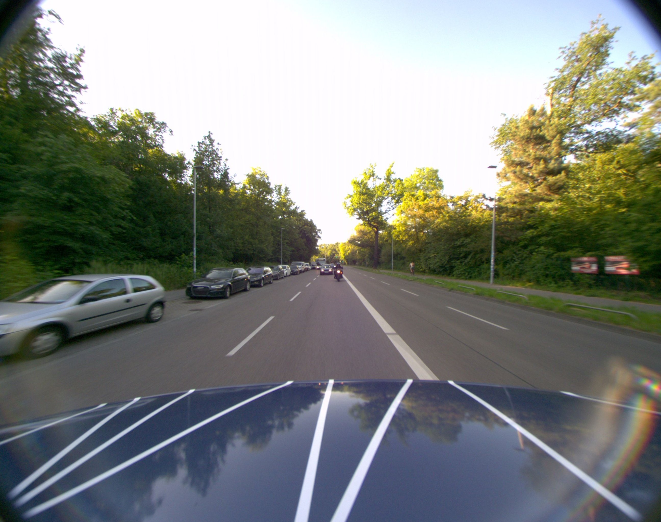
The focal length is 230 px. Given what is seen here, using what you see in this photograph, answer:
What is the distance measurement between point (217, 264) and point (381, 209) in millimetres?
29674

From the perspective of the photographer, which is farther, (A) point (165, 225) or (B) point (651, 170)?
(A) point (165, 225)

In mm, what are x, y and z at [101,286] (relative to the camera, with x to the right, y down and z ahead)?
(-5435, 538, 5476)

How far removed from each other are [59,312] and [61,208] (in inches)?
377

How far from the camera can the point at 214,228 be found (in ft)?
78.7

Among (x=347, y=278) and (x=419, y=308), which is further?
(x=347, y=278)

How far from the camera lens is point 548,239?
16695 millimetres

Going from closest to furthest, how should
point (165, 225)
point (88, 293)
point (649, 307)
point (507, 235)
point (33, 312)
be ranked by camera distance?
point (33, 312) < point (88, 293) < point (649, 307) < point (165, 225) < point (507, 235)

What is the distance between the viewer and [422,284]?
748 inches

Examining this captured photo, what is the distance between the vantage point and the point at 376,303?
9458mm

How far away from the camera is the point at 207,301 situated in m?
11.1

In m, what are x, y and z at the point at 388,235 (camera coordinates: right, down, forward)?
(14.97, -7.43, 60.99)

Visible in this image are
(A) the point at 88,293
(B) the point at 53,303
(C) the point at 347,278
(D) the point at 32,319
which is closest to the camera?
(D) the point at 32,319

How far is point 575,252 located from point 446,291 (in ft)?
22.7

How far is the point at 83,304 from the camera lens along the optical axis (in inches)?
193

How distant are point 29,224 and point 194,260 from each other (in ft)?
25.4

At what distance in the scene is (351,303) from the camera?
9.62 m

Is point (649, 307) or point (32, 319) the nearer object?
point (32, 319)

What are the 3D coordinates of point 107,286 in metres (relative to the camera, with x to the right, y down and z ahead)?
(-5.41, 0.54, 5.60)

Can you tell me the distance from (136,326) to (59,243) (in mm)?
6643

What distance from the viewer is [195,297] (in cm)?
1062

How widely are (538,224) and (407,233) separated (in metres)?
15.5

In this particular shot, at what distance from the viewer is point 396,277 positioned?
26.8 meters
